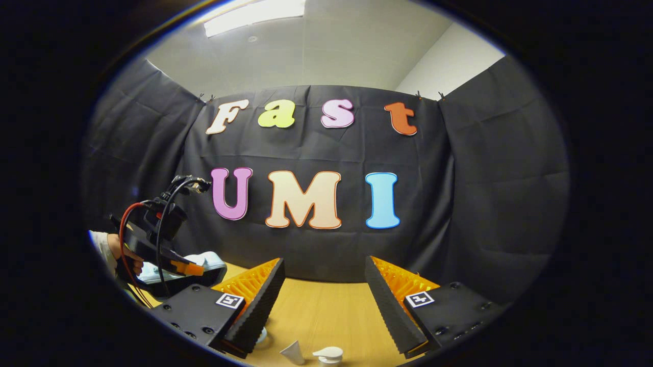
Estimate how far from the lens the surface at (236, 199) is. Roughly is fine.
73 centimetres

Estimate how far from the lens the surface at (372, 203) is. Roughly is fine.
74 centimetres

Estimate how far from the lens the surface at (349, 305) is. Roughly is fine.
48 centimetres

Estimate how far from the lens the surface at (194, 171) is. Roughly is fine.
75 centimetres

